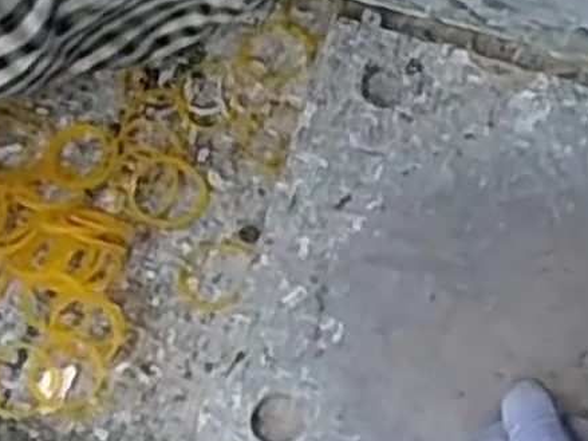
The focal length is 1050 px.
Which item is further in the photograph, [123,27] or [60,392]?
[60,392]

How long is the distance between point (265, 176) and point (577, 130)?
0.416 feet

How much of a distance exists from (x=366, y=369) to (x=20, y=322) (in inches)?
5.35

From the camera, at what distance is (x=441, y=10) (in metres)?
0.44

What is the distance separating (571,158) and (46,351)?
0.22 metres

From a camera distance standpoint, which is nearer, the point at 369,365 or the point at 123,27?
the point at 123,27

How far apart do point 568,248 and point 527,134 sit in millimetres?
49

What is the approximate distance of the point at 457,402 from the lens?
39.7cm

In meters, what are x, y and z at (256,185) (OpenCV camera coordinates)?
(-0.015, -0.014, 0.426)

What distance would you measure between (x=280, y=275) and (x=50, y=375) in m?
0.10

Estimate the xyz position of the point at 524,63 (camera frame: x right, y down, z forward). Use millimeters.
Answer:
(95, -65, 434)

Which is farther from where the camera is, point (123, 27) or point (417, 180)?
point (417, 180)

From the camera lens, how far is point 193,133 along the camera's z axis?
430 millimetres

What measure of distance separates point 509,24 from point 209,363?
0.18 m

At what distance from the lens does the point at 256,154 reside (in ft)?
1.41

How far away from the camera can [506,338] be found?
1.315ft

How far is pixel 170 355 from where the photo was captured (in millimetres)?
409

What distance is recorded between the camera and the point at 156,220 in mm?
421

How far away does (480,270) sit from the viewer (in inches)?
16.09

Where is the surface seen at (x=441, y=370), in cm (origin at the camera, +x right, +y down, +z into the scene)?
(5.6, 5.7, 40.1)

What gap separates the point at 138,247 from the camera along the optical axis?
0.42m
